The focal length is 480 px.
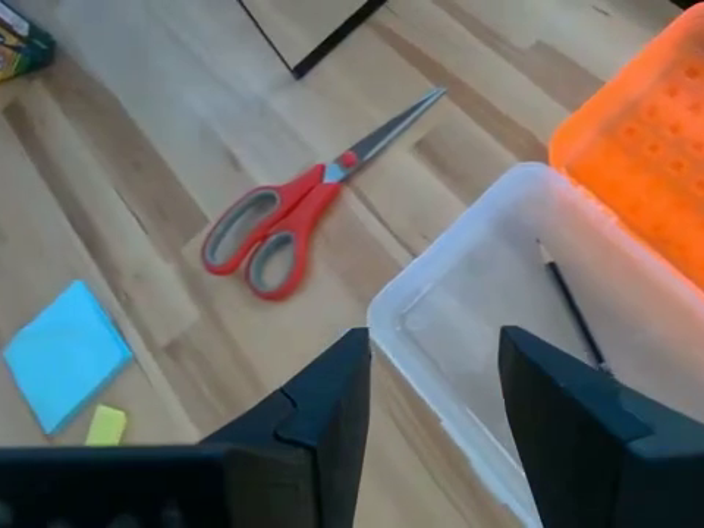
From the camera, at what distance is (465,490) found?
0.256 metres

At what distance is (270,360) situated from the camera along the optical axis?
309 millimetres

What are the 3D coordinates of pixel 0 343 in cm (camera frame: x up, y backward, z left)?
(-5.9, -37.6, 25.9)

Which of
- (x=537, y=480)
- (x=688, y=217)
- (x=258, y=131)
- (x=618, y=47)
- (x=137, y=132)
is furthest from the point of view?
(x=137, y=132)

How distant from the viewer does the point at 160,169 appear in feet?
1.223

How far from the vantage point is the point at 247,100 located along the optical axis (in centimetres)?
36.5

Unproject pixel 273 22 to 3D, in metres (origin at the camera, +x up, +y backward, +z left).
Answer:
(0.187, -0.375, 0.060)

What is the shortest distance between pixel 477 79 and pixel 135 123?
266 millimetres

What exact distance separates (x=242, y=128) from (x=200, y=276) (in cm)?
11.3

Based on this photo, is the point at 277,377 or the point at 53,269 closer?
the point at 277,377

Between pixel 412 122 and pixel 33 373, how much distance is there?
12.66 inches

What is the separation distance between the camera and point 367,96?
33.5 cm

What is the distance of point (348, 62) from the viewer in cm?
34.6

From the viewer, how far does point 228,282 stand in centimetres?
33.2

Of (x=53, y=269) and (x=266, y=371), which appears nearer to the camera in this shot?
(x=266, y=371)

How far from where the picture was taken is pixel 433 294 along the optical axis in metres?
0.287

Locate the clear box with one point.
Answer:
(568,311)

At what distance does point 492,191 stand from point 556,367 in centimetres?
19.3
